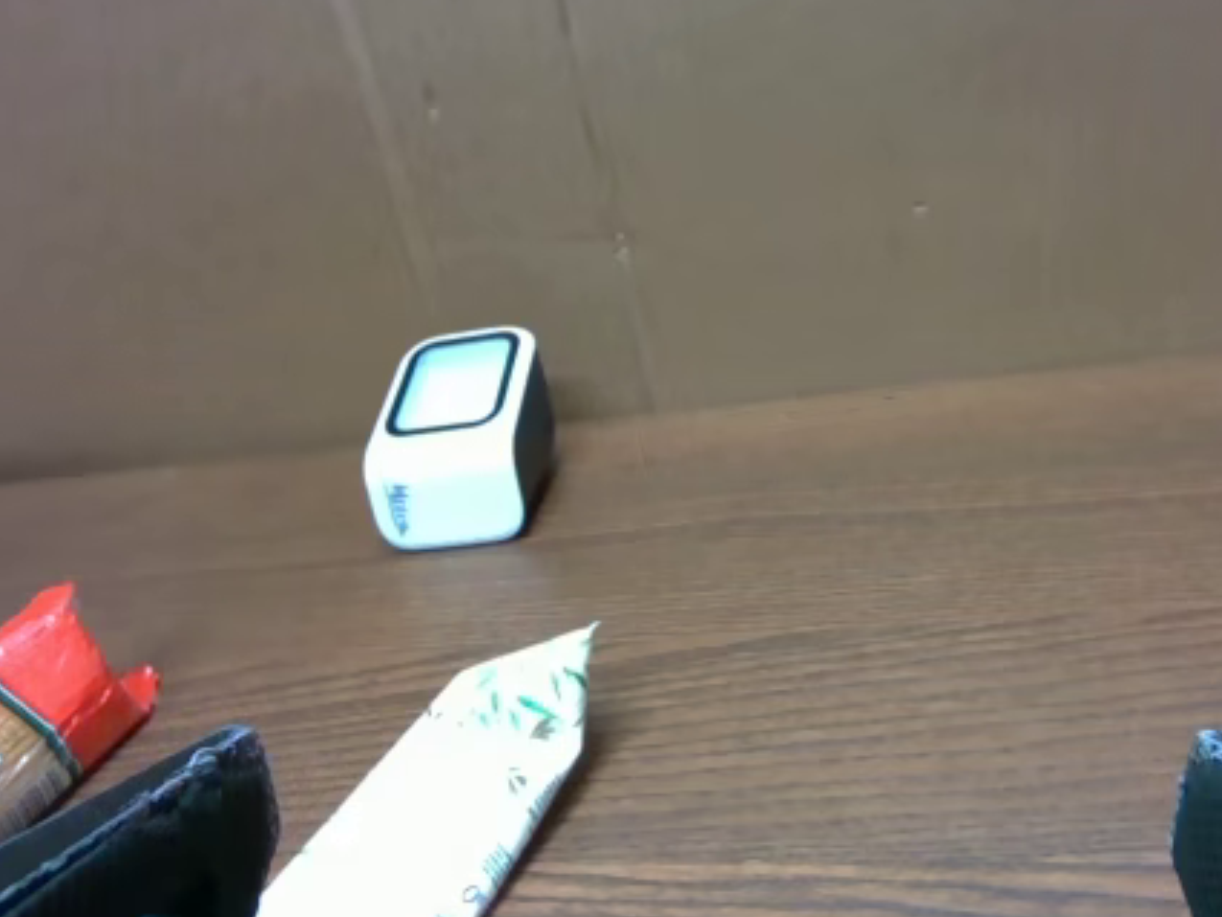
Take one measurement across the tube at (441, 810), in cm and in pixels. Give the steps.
Real span ≈ 5.8 cm
Endpoints: (383, 759), (514, 876)
Apparent span = √((514 − 383)² + (876 − 759)²) = 176 px
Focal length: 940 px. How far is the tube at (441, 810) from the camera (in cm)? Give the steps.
Depth = focal length × real span / apparent span = 940 × 5.8 / 176 = 31.0 cm
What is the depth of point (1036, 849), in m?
0.289
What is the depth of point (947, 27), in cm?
52.2
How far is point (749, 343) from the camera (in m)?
0.627
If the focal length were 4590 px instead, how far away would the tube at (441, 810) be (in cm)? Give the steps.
Depth = focal length × real span / apparent span = 4590 × 5.8 / 176 = 151.3 cm
